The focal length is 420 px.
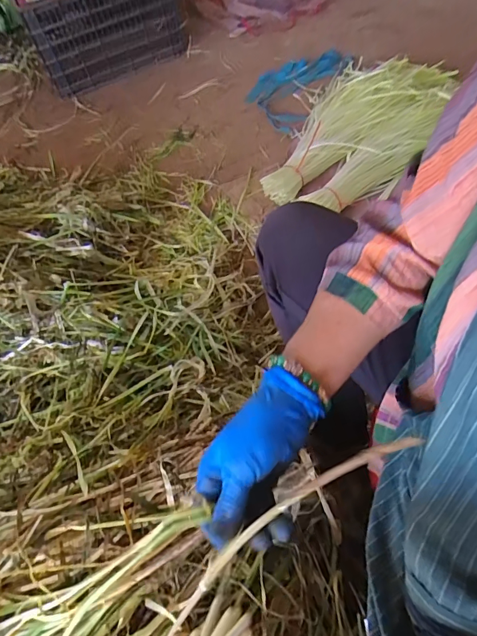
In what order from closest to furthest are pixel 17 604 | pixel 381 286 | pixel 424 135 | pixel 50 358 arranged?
pixel 381 286
pixel 17 604
pixel 50 358
pixel 424 135

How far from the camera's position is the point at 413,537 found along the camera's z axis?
330 millimetres

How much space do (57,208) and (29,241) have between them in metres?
0.110

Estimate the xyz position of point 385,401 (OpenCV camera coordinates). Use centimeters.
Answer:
(17.2, 9.7, 48.6)

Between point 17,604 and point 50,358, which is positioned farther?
point 50,358

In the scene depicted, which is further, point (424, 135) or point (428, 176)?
point (424, 135)

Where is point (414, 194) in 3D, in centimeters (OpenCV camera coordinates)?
(13.5, -9.5, 31.8)

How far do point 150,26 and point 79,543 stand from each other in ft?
5.221

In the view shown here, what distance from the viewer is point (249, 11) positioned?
1473 millimetres

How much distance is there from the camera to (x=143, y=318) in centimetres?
82.8

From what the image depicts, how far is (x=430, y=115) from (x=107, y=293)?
34.51 inches

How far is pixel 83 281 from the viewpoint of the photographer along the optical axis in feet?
2.932

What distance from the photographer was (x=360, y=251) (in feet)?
1.208

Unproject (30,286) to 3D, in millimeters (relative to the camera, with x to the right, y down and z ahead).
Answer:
(-424, -63, 845)

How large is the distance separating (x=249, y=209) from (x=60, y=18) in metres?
0.848

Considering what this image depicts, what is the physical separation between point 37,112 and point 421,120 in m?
1.159

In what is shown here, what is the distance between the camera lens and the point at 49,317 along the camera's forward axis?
84.5 centimetres

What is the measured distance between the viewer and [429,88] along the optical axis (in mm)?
1081

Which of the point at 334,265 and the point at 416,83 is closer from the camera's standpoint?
the point at 334,265

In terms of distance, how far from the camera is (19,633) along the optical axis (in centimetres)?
39.3

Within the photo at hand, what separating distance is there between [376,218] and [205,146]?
979 mm

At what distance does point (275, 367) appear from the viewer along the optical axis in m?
0.344

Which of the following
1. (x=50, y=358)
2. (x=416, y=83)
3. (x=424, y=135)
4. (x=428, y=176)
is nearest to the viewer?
(x=428, y=176)
